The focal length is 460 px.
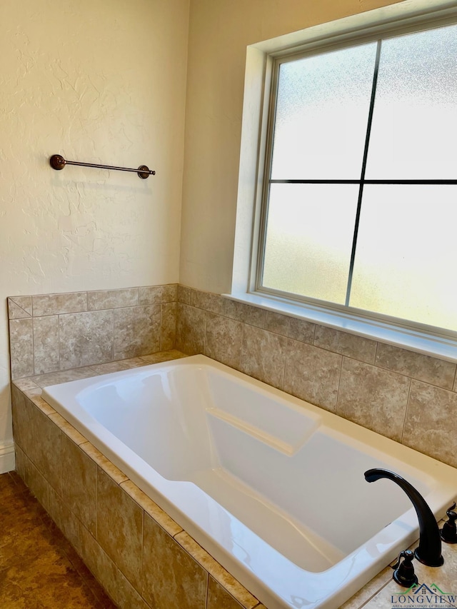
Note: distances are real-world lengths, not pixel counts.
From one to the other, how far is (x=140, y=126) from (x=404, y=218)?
58.0 inches

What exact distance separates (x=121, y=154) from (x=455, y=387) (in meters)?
1.93

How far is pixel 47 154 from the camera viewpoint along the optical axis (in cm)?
217

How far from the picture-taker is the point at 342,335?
6.37 feet

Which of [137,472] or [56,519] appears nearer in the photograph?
[137,472]

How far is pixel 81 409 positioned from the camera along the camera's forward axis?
1.91m

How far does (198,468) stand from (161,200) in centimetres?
149

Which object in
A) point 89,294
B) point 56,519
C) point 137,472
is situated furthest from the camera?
point 89,294

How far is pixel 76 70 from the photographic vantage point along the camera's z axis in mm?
2178

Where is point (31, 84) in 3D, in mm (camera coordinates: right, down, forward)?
(-894, -995, 2061)

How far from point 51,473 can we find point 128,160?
5.25ft

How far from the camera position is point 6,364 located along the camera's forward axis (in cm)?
225

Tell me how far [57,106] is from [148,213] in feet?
2.31

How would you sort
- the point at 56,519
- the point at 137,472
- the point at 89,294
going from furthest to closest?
the point at 89,294 → the point at 56,519 → the point at 137,472

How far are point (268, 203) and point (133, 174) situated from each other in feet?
2.49

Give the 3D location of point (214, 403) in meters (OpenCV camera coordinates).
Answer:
(-0.07, 0.51, 2.38)

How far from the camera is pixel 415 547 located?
50.7 inches

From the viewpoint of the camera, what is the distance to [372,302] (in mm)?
2014

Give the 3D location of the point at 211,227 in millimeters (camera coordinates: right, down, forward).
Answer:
(-95, -435, 2570)

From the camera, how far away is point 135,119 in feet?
7.99

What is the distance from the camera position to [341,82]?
6.79ft

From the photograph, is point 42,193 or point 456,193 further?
point 42,193

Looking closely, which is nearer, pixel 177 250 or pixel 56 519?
pixel 56 519
